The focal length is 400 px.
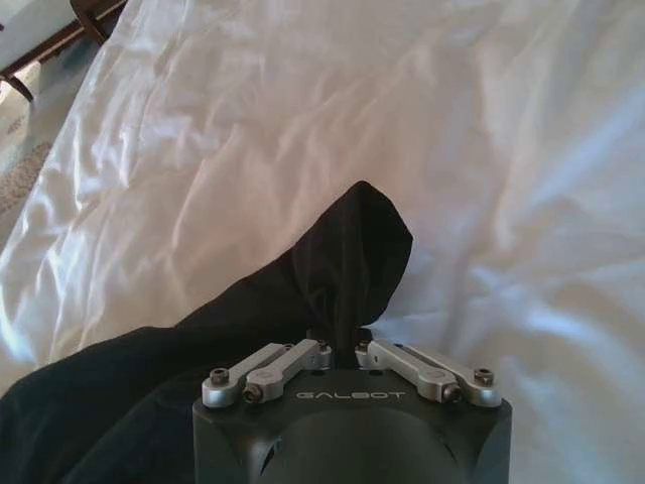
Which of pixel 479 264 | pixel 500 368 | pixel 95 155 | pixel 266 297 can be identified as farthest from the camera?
pixel 95 155

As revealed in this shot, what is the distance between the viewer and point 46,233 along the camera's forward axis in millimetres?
538

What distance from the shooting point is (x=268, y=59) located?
47.1cm

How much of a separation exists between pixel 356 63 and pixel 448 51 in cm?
9.3

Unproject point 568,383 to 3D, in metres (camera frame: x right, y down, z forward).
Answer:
(0.125, 0.069, 0.195)

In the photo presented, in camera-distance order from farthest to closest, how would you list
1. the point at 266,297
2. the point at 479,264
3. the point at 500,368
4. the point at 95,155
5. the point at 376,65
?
1. the point at 95,155
2. the point at 376,65
3. the point at 266,297
4. the point at 479,264
5. the point at 500,368

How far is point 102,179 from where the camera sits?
532 millimetres

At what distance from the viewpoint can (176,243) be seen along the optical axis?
0.373 m

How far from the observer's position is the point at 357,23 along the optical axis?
0.429 m

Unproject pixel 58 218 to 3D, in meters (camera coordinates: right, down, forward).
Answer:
(-0.362, -0.038, 0.549)

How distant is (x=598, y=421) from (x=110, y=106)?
72.5 cm

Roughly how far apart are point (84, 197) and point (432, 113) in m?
0.474

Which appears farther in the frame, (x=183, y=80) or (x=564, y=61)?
(x=183, y=80)

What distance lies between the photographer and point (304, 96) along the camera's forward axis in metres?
0.413

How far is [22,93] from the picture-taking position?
3237 millimetres

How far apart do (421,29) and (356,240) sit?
28.3 centimetres

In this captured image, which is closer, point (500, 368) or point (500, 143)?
point (500, 368)

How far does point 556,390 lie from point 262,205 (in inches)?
10.09

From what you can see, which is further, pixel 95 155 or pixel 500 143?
pixel 95 155

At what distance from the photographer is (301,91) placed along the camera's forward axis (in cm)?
41.9

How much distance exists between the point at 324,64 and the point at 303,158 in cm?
13.5

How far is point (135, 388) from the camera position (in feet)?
0.908

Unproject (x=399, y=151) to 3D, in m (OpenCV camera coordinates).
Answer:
(0.066, -0.075, 0.317)
